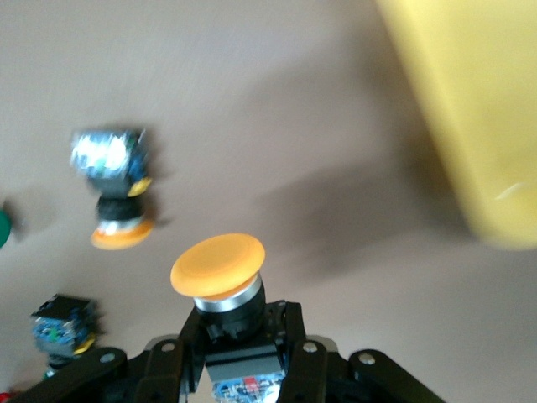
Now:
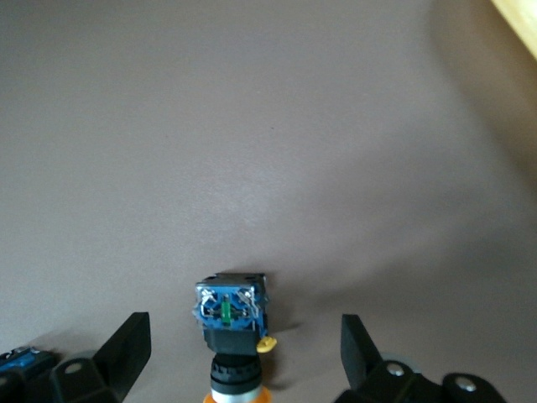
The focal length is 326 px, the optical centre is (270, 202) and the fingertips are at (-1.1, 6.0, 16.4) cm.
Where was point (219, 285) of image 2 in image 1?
[96, 138]
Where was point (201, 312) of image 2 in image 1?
[79, 163]
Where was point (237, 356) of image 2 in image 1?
[115, 196]
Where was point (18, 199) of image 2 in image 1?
out of view
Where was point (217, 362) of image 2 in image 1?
[102, 200]
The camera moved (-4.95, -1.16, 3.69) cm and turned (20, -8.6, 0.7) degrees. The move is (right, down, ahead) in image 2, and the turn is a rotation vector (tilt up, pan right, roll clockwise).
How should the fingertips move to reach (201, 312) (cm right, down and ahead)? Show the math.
Match in image 1: (79, 163)
Lens distortion: small
Without the rotation = (79, 163) rotated by (-20, 8.6, -0.7) degrees = (137, 279)
Shift in x = 137 - 201 = -64 px
Pixels from centre = 137 - 270 = -133 px
Depth = (focal length × move right - pixels from centre × move ahead) / shift = (326 × (-4.95) - (-133) × 3.69) / (-64) = (-1613.7 - (-490.77)) / (-64) = -1122.93 / (-64) = 17.5 cm
Right of the camera = (x - centre x) × depth / focal length = (201 - 270) × 17.5 / 326 = -3.7 cm
Down from the camera = (y - centre y) × depth / focal length = (312 - 202) × 17.5 / 326 = 5.9 cm
Offset = (right, down, depth) - fingertips = (-3.7, 5.9, 17.5) - (-1.1, 6.0, 16.4) = (-2.6, -0.1, 1.1) cm
Would closing now pinch that exact spot? maybe
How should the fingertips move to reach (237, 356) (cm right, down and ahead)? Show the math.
Match in image 1: (115, 196)
Lens distortion: small
Without the rotation = (115, 196) rotated by (-20, 8.6, -0.7) degrees = (166, 313)
Shift in x = 166 - 237 = -71 px
Pixels from centre = 166 - 270 = -104 px
Depth = (focal length × move right - pixels from centre × move ahead) / shift = (326 × (-4.95) - (-104) × 3.69) / (-71) = (-1613.7 - (-383.76)) / (-71) = -1229.94 / (-71) = 17.3 cm
Right of the camera = (x - centre x) × depth / focal length = (237 - 270) × 17.3 / 326 = -1.8 cm
Down from the camera = (y - centre y) × depth / focal length = (356 - 202) × 17.3 / 326 = 8.2 cm
Offset = (right, down, depth) - fingertips = (-1.8, 8.2, 17.3) - (-1.1, 6.0, 16.4) = (-0.7, 2.2, 0.9) cm
Would closing now pinch that exact spot? no
